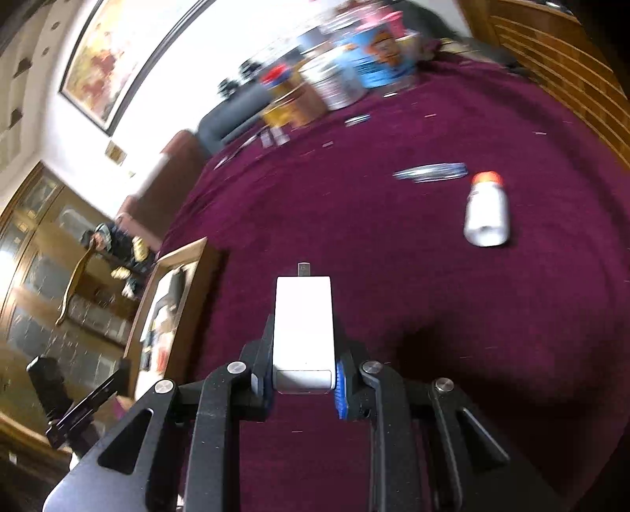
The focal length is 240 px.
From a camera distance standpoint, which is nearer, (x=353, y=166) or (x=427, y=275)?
(x=427, y=275)

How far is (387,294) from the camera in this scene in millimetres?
174

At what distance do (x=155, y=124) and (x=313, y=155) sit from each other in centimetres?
204.9

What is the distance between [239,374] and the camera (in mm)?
74

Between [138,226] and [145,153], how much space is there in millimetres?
1142

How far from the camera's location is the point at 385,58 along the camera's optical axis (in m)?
0.254

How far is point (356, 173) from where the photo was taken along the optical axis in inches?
10.48

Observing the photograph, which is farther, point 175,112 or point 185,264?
point 175,112

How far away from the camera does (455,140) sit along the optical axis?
19.9cm

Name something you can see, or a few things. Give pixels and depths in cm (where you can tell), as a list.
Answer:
- flat blue-grey strip [431,172]: 19.4 cm
- tray [177,299]
- orange cap [488,178]: 14.2 cm
- white rectangular adapter [303,323]: 9.2 cm

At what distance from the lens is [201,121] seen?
148.0 cm

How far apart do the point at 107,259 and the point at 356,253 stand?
115.6 centimetres

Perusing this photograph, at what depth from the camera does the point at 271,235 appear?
0.304m

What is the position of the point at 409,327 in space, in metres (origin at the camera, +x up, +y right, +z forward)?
(-0.048, 0.073, 0.150)

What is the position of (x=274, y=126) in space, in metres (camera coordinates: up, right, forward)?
(0.327, -0.069, 0.535)

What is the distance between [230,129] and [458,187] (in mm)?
1610

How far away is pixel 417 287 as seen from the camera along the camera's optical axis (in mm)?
162
